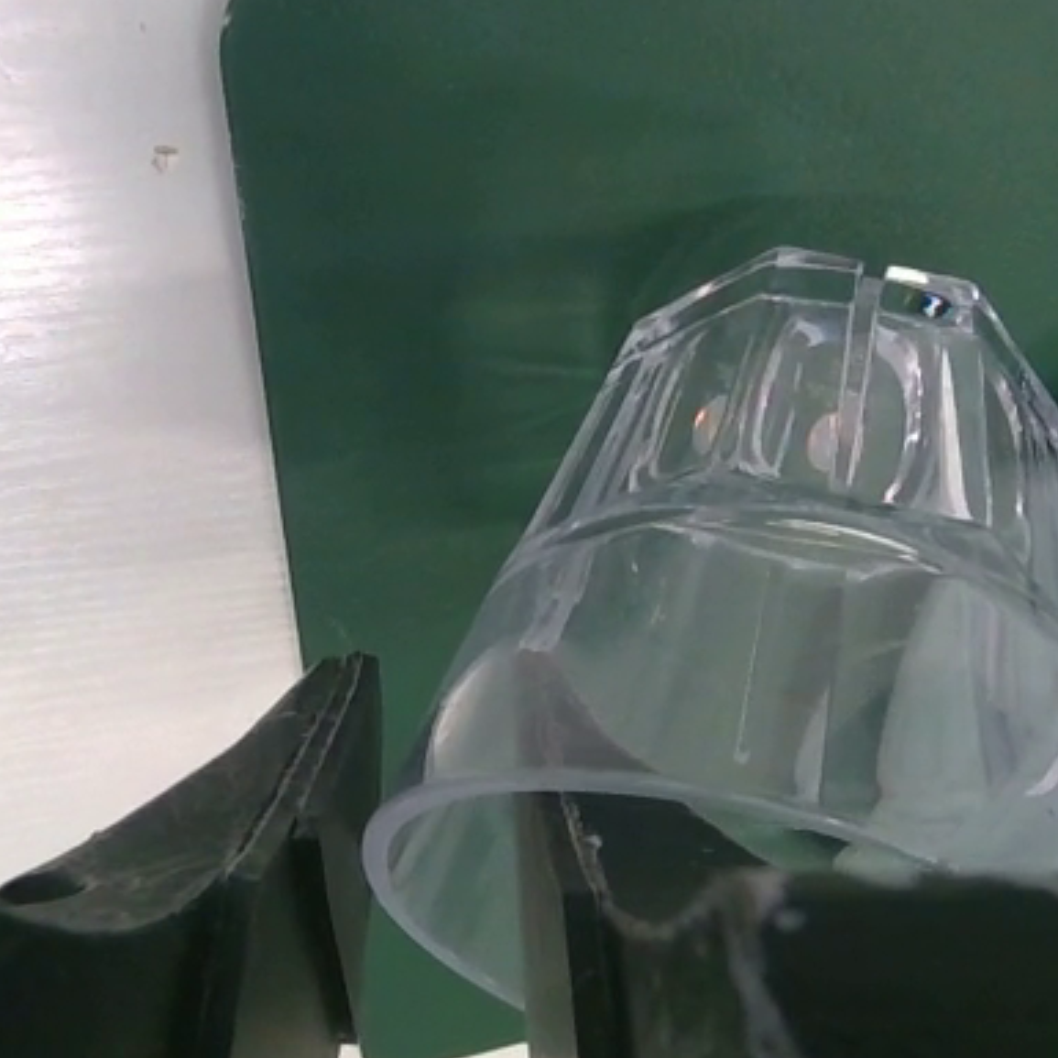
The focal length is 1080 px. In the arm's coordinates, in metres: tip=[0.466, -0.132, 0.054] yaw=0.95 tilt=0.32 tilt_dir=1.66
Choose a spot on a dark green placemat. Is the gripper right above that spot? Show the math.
Dark green placemat: pixel (509, 127)
Where the gripper would land: (404, 498)
Error right in the image: about 0.018 m
Error up in the image: about 0.059 m
Image right, in the arm's axes = (cos(yaw), sin(yaw)) = (cos(0.95), sin(0.95)) = (0.582, 0.813)
Image up, in the arm's axes = (-sin(yaw), cos(yaw)) = (-0.813, 0.582)
Move = error right * image right + error up * image up = 0.018 * (0.582, 0.813) + 0.059 * (-0.813, 0.582) = (-0.037, 0.049) m
New position = tip + move = (0.466, -0.132) + (-0.037, 0.049) = (0.429, -0.083) m
Distance to move = sqrt((-0.037)^2 + 0.049^2) = 0.061 m
Lined up (within 0.02 m)? 0.061 >= 0.02, so no
